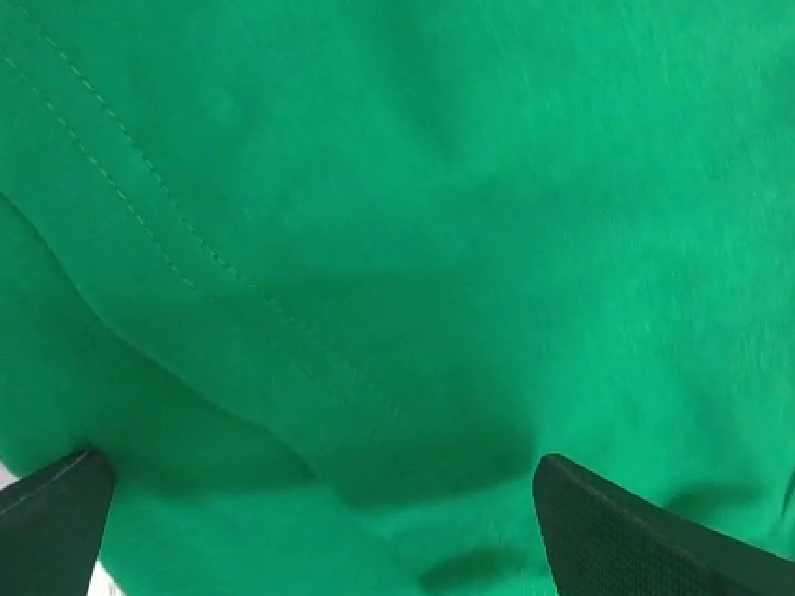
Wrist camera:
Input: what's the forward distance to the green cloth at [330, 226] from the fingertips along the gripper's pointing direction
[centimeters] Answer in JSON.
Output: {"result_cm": 2.4}
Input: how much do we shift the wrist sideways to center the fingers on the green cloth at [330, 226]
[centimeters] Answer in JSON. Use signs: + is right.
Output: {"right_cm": 0.3}
